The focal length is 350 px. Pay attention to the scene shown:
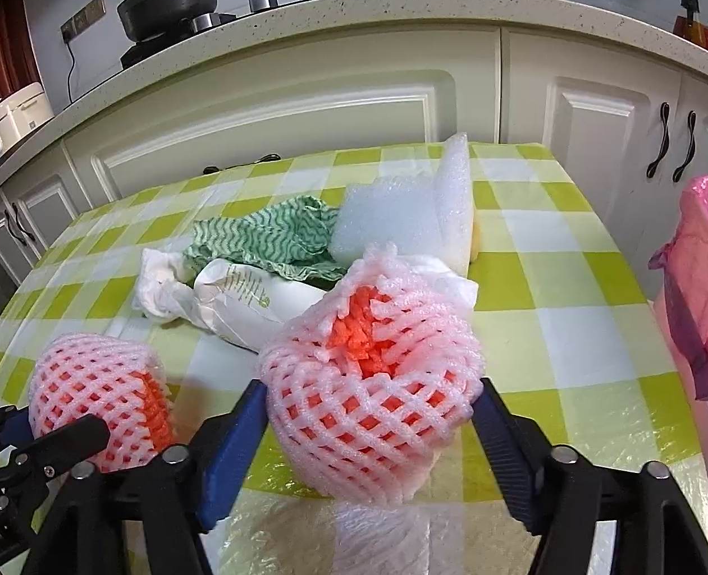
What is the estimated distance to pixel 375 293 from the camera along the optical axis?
0.113 meters

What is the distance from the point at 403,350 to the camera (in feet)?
0.361

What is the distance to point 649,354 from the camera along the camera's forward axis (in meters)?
0.154

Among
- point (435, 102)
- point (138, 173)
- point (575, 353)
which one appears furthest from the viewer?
point (138, 173)

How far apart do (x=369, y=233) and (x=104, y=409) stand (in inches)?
6.61

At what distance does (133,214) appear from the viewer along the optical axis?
425mm

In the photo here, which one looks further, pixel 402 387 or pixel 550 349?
pixel 550 349

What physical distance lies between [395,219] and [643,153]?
0.473 m

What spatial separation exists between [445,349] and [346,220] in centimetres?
12.4

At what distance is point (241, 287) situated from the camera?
19.4 cm

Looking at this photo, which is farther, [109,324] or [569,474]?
[109,324]

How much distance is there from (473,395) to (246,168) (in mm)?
435

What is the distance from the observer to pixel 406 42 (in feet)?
1.073

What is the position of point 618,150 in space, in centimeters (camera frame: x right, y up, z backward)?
(38.0, 20.5, -36.4)

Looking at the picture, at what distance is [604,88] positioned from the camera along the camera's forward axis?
1.022 ft

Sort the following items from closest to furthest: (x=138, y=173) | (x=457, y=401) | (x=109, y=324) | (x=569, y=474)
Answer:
(x=569, y=474)
(x=457, y=401)
(x=109, y=324)
(x=138, y=173)

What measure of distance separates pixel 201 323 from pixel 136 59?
0.704 m

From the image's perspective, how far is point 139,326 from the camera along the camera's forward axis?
0.248 m

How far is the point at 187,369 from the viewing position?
0.680 ft

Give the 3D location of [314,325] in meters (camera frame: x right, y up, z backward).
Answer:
(-0.014, -0.013, -0.118)

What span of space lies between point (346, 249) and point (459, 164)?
82 mm

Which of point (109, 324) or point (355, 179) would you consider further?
point (355, 179)

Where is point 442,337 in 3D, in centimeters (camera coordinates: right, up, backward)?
(2.9, -1.6, -10.8)
